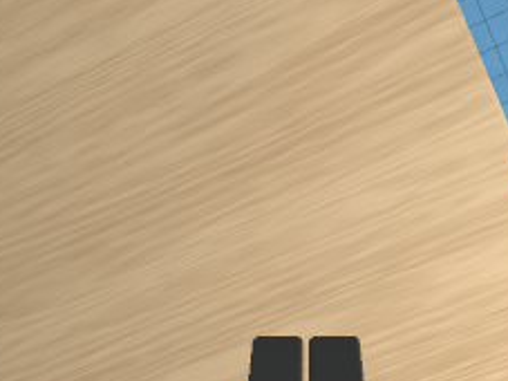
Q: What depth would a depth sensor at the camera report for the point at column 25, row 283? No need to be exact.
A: 384 mm
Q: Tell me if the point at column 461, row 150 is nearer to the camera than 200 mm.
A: No
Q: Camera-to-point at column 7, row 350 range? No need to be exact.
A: 398 mm
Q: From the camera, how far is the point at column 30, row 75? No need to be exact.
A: 348 mm
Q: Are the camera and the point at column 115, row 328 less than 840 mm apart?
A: Yes
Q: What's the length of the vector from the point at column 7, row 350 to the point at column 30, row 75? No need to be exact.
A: 136 mm
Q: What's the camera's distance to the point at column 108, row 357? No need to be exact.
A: 395 mm
